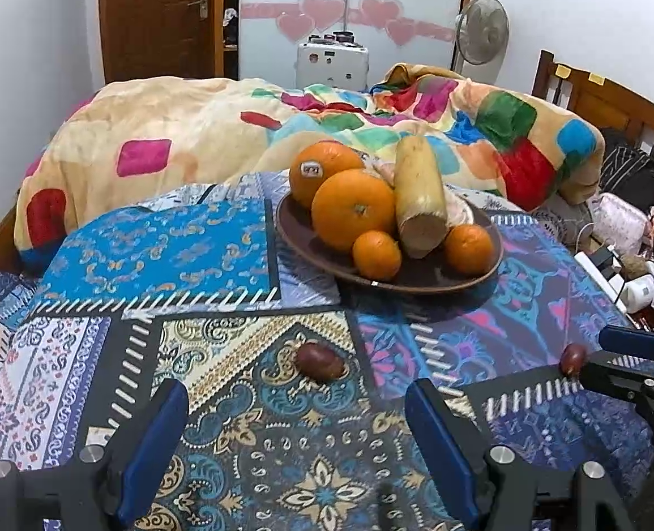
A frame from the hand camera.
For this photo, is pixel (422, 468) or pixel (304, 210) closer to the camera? pixel (422, 468)
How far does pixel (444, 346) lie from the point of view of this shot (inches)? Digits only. 8.1
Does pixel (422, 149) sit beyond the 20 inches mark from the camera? nope
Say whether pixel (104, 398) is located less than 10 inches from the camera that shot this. yep
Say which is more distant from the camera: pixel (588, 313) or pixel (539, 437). pixel (588, 313)
